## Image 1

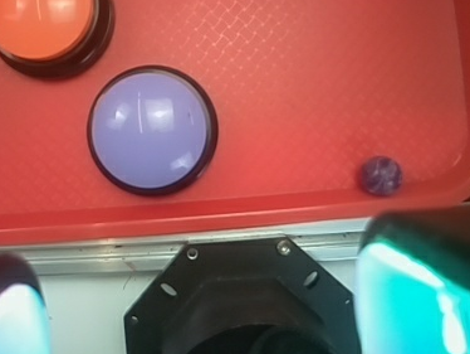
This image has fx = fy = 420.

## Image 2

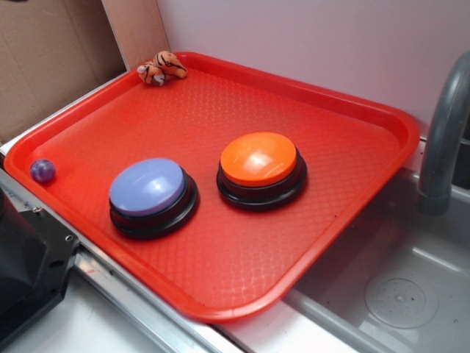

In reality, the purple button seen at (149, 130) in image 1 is 81mm wide.
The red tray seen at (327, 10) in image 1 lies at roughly 297mm from the camera.
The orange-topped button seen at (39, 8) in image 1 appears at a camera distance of 257mm.
